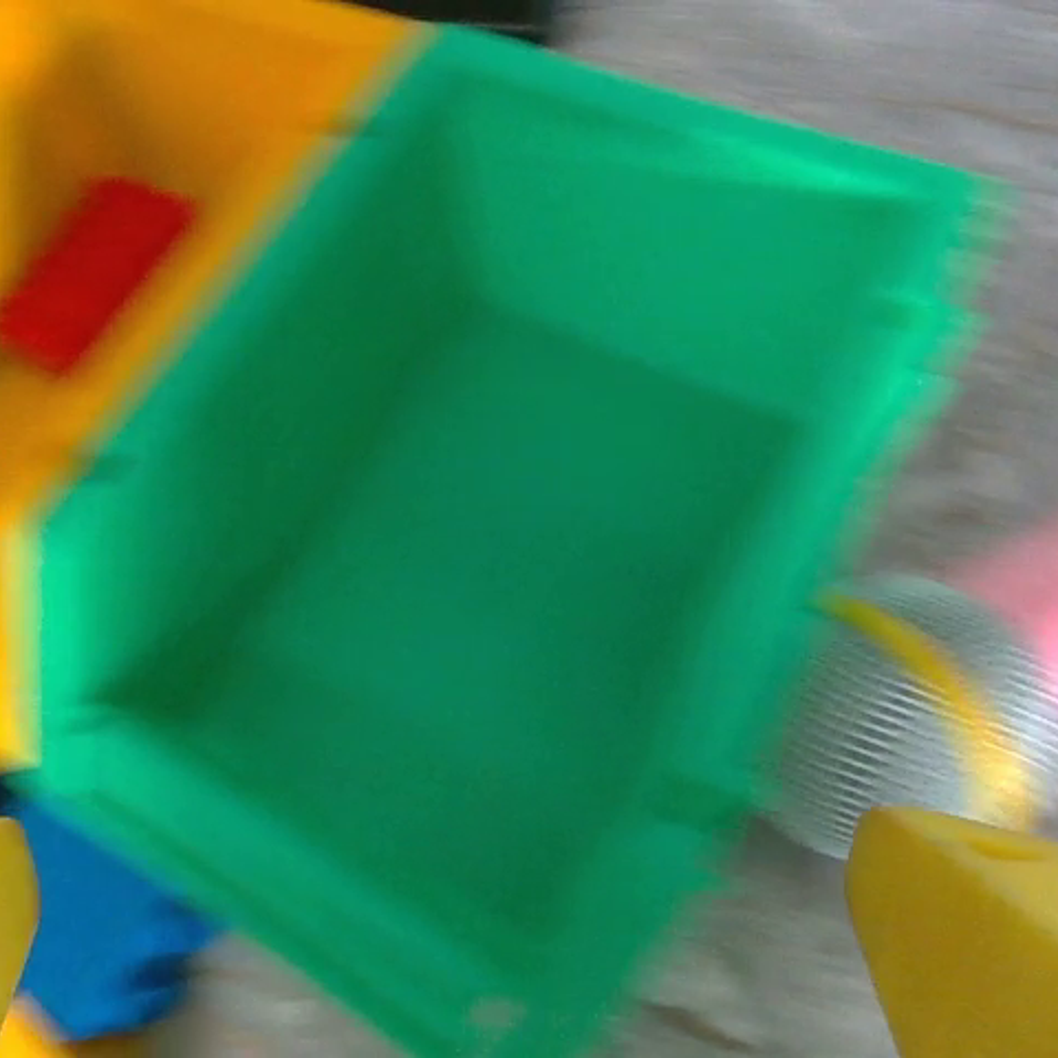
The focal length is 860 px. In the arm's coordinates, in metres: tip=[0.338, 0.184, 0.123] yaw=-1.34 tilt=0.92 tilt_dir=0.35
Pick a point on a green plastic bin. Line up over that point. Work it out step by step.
Green plastic bin: pixel (472, 574)
Spot straight below the gripper: (517, 909)
Error right in the image ~ -0.006 m
Error up in the image ~ 0.076 m
Image right, in the arm's axes = (cos(yaw), sin(yaw)) = (cos(-1.34), sin(-1.34)) = (0.229, -0.973)
Image up, in the arm's axes = (-sin(yaw), cos(yaw)) = (0.973, 0.229)
Move = error right * image right + error up * image up = -0.006 * (0.229, -0.973) + 0.076 * (0.973, 0.229) = (0.073, 0.023) m
Goal = tip + move = (0.338, 0.184) + (0.073, 0.023) = (0.411, 0.207) m
Length of the move = sqrt(0.073**2 + 0.023**2) = 0.077 m
Lined up before moving (within 0.02 m)? 0.077 >= 0.02, so no
